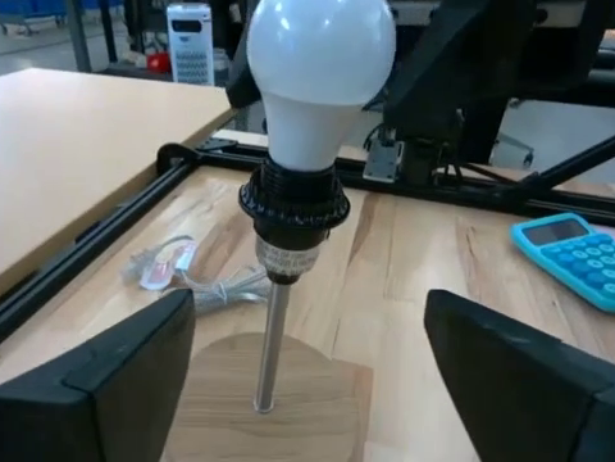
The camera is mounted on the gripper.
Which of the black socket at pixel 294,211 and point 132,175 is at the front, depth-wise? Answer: the black socket at pixel 294,211
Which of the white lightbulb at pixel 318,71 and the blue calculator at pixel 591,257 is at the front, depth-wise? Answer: the white lightbulb
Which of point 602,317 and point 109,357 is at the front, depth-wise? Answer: point 109,357
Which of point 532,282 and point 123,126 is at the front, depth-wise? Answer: point 532,282
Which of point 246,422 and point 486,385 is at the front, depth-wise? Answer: point 486,385
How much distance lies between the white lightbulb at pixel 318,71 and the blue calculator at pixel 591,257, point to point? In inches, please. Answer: 20.1 inches
